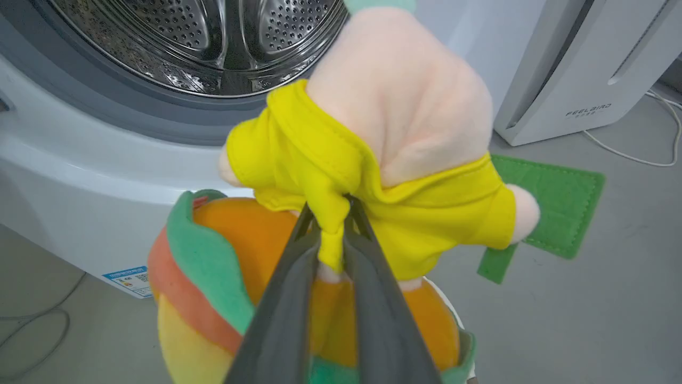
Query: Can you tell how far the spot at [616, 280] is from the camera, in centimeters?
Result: 45
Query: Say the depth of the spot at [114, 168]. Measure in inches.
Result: 11
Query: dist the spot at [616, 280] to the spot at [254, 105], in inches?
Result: 27
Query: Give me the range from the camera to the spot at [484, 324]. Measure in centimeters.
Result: 43
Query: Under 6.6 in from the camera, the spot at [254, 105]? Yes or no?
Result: No.
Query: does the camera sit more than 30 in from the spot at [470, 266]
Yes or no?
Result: No.
